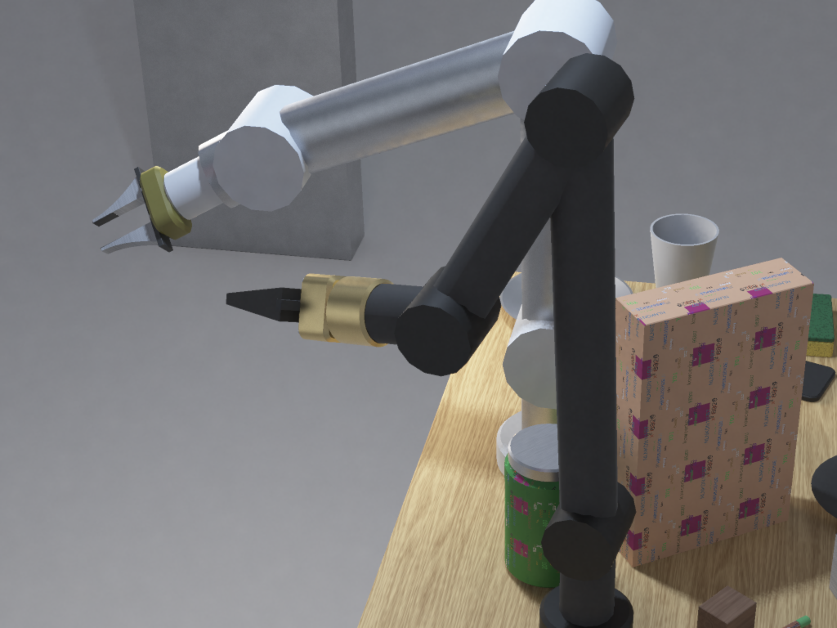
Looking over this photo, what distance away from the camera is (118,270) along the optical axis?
407.3 cm

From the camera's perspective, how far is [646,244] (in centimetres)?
411.2

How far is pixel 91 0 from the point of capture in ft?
18.878

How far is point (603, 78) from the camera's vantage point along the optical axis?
1.273 metres

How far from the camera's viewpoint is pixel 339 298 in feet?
4.630

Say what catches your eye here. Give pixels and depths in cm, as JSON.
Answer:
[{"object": "box", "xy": [709, 405], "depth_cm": 158.2}]

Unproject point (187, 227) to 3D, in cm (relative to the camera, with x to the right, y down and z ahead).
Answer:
(-24.9, -9.3, 176.4)

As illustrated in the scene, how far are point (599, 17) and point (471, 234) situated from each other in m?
0.343

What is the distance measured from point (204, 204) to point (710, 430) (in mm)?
582

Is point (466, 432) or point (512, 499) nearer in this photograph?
point (512, 499)

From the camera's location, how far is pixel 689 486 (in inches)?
63.96

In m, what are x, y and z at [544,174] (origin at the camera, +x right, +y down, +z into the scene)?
(0.099, -0.110, 1.289)

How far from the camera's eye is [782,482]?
1675mm

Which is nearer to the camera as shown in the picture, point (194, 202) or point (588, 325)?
point (588, 325)

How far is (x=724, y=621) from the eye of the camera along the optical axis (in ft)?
4.986

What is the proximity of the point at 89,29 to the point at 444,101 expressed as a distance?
13.622 feet

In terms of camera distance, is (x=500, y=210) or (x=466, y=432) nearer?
(x=500, y=210)

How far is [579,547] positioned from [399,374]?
217.3 centimetres
